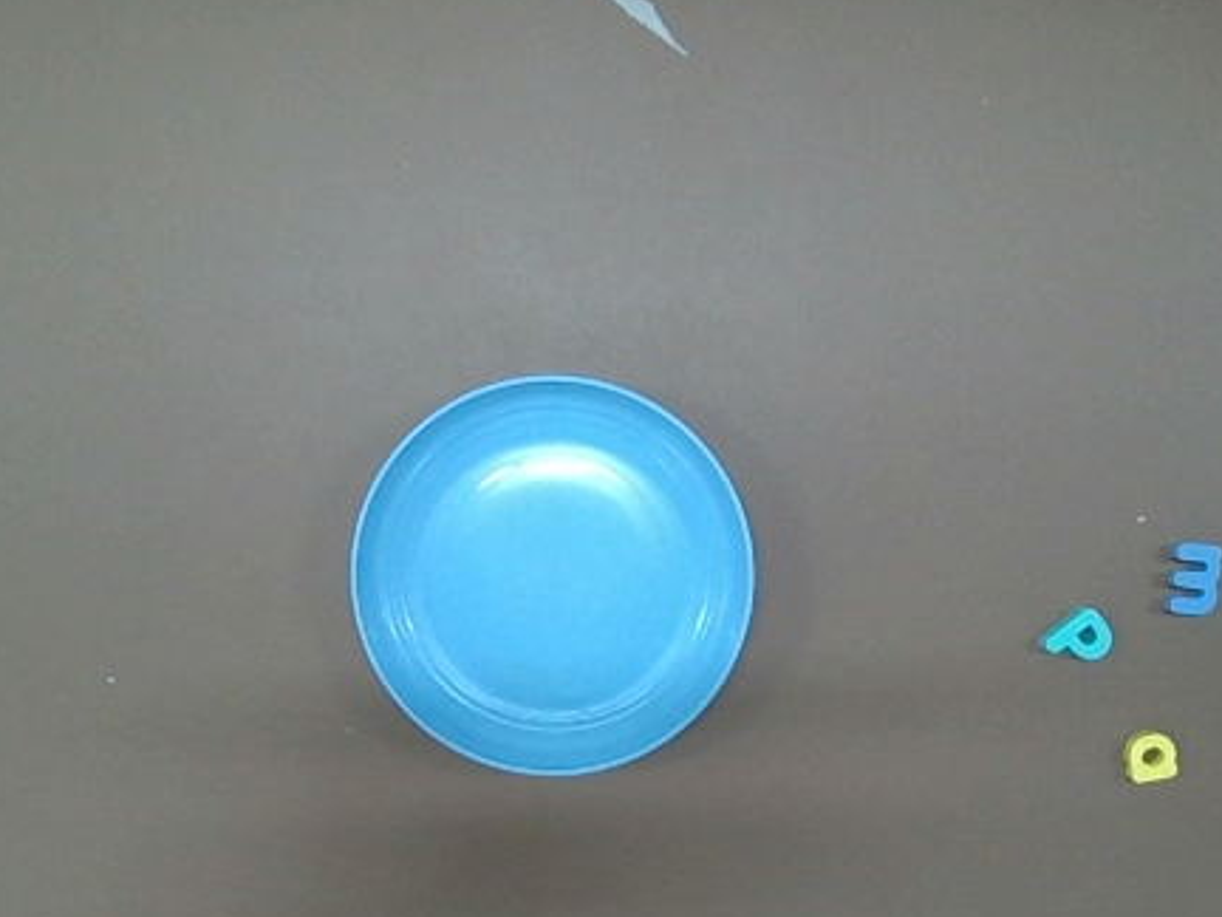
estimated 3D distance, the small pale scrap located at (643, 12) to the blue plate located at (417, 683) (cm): 34.8
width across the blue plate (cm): 19.8
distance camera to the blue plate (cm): 55.2
